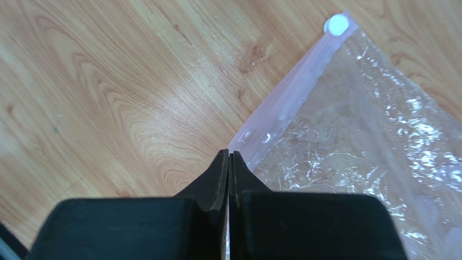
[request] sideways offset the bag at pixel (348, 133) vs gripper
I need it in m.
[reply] It comes to 0.102 metres right.
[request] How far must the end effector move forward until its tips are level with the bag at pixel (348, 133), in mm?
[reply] Approximately 39 millimetres.
